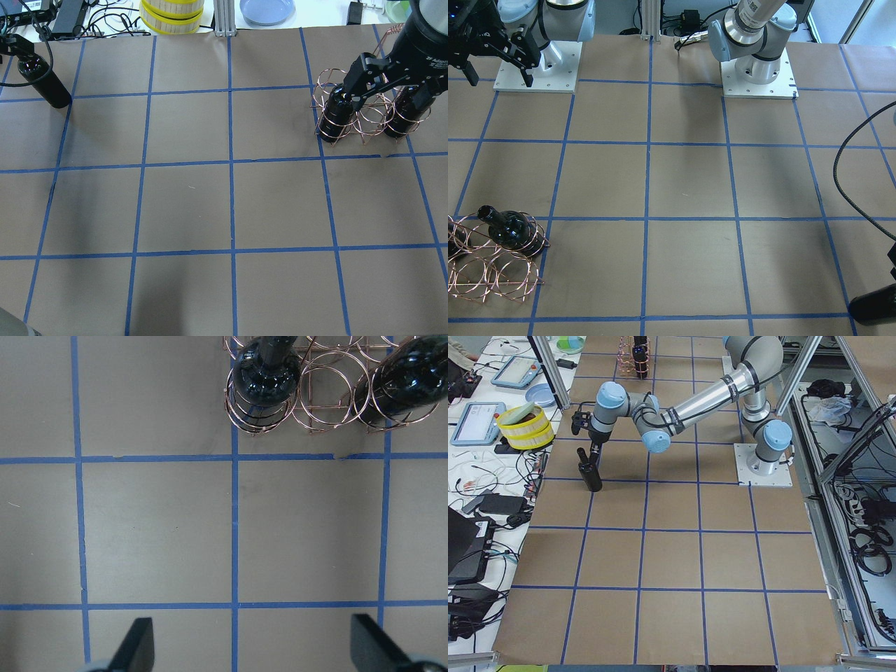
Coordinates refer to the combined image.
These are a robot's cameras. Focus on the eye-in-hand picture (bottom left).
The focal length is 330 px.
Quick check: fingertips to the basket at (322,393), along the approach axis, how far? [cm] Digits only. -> 36.5
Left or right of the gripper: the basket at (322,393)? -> right
